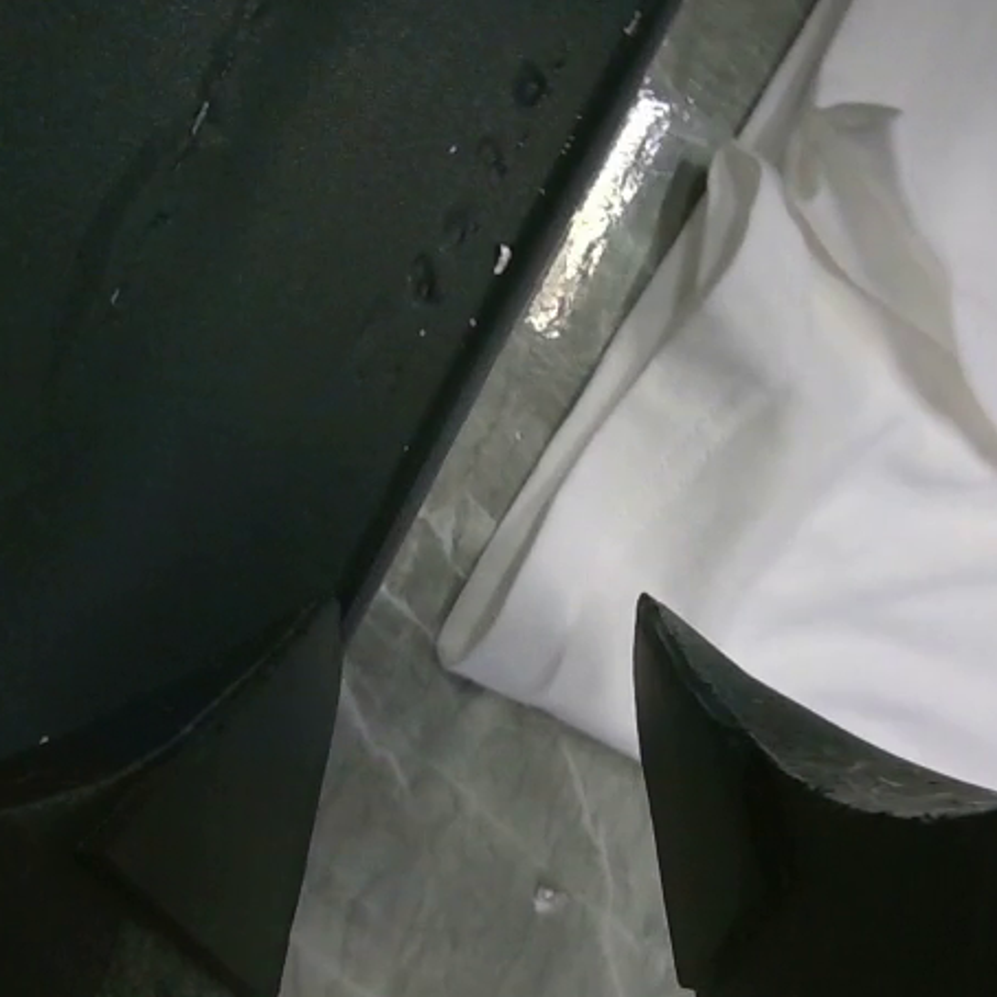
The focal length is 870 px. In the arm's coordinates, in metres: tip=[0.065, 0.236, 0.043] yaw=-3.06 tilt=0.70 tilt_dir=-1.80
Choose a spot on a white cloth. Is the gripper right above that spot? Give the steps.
White cloth: pixel (894, 453)
Where the gripper would land: (447, 568)
Gap right in the image ≈ 0.108 m
Gap up in the image ≈ 0.020 m
Image right, in the arm's axes = (cos(yaw), sin(yaw)) = (cos(-3.06), sin(-3.06)) = (-0.997, -0.082)
Image up, in the arm's axes = (-sin(yaw), cos(yaw)) = (0.082, -0.997)
Move = gap right × image right + gap up × image up = 0.108 × (-0.997, -0.082) + 0.020 × (0.082, -0.997) = (-0.106, -0.029) m
Target = tip + move = (0.065, 0.236) + (-0.106, -0.029) = (-0.041, 0.207) m
Length of the move = √((-0.106)² + (-0.029)²) = 0.110 m
Lined up (within 0.02 m)? 0.110 ≥ 0.02, so no
